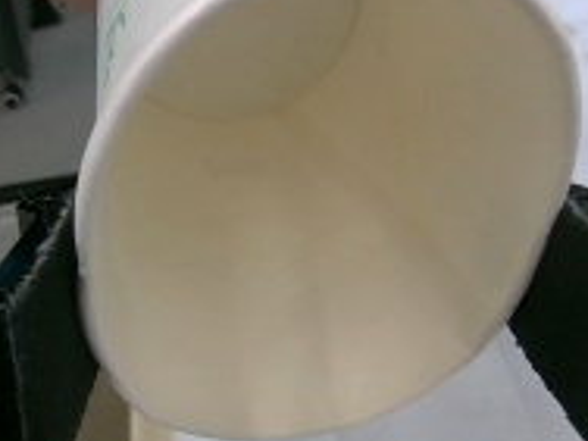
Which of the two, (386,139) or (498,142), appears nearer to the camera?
(498,142)

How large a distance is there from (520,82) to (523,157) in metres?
0.01

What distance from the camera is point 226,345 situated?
10.6cm

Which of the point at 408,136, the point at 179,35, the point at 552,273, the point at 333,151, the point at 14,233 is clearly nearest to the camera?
the point at 179,35

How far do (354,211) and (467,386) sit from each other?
0.12 metres

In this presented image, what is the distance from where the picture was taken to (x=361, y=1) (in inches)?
5.30

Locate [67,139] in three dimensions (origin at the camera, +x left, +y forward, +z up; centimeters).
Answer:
(56.2, 166.6, 20.0)

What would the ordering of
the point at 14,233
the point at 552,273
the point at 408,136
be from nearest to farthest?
the point at 552,273, the point at 408,136, the point at 14,233

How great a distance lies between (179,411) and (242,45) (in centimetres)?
8.1

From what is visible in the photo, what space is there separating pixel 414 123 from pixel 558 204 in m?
0.03

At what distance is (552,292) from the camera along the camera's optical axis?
98 millimetres

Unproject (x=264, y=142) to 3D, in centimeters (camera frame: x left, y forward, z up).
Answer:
(0.7, 15.4, 1.7)

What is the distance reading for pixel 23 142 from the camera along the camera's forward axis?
1684 millimetres

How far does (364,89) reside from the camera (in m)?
0.14

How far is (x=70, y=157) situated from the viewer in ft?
5.21

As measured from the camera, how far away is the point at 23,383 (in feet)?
0.23

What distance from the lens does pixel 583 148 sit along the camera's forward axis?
12.50 inches

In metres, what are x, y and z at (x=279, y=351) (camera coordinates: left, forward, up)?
(0.002, 0.111, -0.022)

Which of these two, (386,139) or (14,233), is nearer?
(386,139)

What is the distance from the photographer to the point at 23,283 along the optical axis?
0.07 meters

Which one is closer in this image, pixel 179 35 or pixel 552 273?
pixel 179 35

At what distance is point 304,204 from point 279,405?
0.05 m
